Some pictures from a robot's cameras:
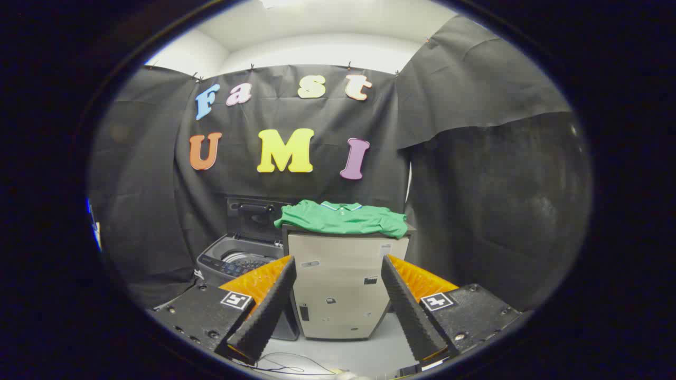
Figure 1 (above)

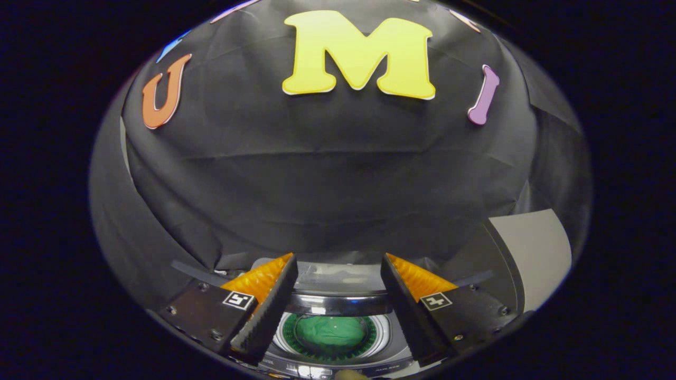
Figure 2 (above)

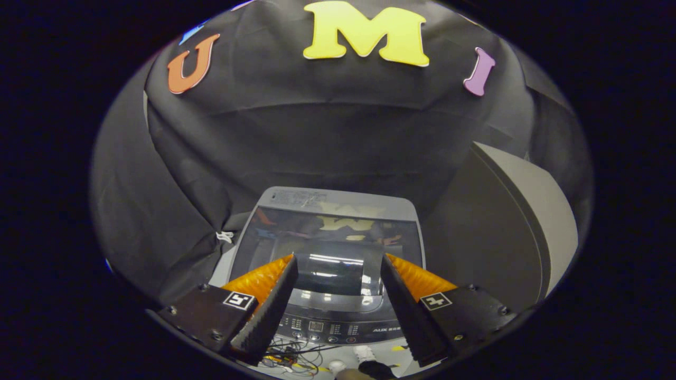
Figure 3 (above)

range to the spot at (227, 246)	879 mm
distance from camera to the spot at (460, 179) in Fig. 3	247 mm
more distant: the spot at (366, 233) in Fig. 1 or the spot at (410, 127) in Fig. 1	the spot at (410, 127) in Fig. 1
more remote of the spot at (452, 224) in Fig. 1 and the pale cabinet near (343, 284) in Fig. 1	the spot at (452, 224) in Fig. 1
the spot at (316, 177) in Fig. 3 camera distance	699 mm
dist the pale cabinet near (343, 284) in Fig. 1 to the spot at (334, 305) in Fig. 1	129 mm
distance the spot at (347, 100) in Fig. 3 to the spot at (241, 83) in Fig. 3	359 mm
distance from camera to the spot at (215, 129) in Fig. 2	333 mm
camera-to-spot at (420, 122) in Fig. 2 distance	386 mm
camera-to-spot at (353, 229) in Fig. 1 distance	439 mm
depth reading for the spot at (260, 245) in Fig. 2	694 mm
